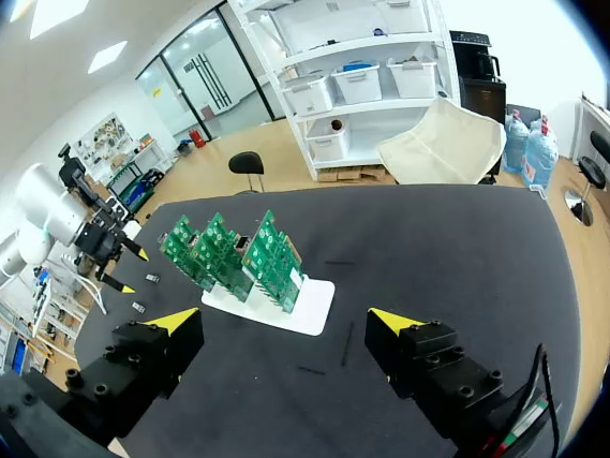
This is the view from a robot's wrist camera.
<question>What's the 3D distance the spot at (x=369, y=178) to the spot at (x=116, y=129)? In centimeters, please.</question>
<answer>440 cm.</answer>
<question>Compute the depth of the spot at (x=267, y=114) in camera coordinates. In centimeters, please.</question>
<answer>332 cm.</answer>
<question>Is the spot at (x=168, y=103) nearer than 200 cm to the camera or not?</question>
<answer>No.</answer>
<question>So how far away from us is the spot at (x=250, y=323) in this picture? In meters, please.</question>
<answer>0.31 m.</answer>
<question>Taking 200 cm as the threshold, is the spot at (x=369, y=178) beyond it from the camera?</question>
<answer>No.</answer>
